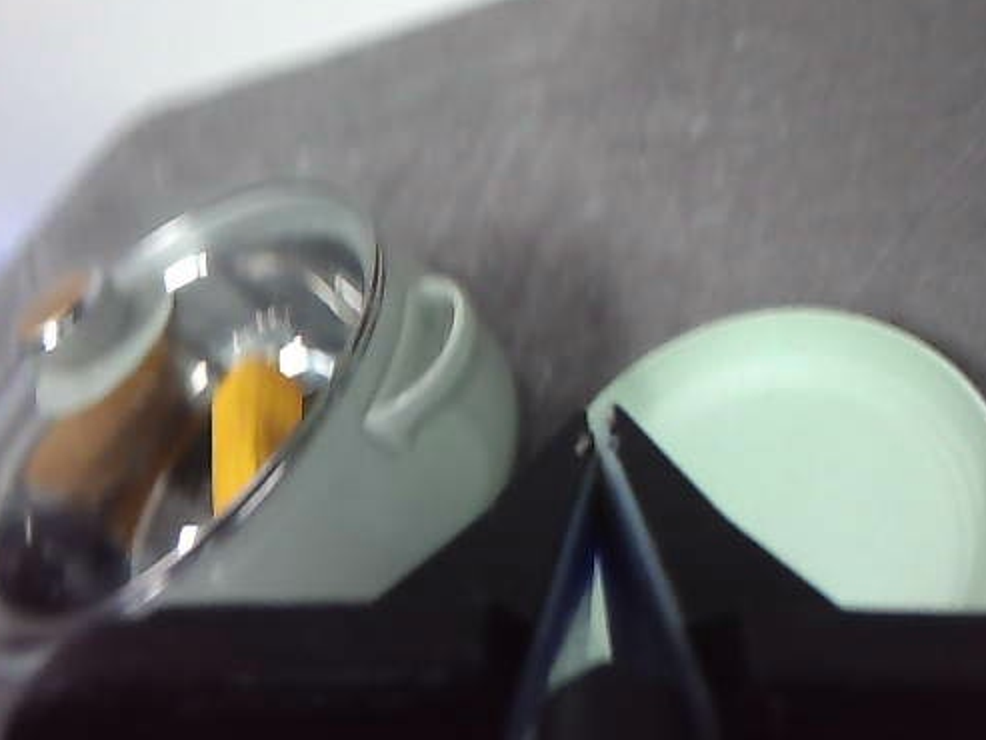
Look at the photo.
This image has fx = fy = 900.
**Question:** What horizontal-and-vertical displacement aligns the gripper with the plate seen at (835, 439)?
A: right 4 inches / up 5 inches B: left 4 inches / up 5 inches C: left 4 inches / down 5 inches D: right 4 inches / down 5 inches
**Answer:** D

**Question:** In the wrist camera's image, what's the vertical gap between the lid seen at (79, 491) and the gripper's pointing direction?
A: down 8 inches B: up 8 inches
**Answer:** A

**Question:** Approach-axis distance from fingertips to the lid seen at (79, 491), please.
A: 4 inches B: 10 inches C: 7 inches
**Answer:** B

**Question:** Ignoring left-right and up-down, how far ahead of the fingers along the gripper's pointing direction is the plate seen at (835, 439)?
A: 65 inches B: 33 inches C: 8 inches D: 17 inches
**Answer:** C

